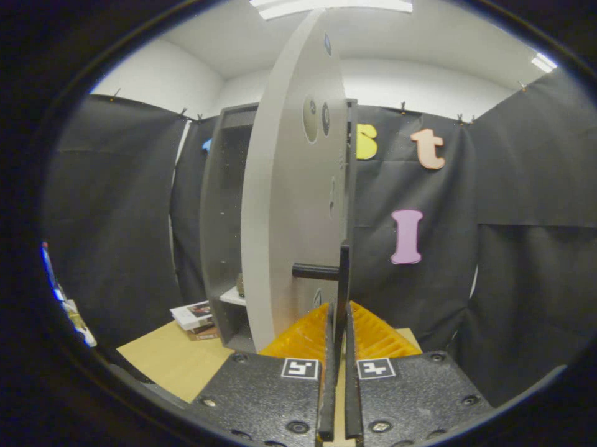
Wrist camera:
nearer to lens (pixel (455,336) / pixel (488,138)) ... pixel (488,138)
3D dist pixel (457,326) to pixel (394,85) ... 192.8cm
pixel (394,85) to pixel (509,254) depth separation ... 43.5cm
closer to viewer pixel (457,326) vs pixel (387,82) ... pixel (457,326)
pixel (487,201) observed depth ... 71.8cm
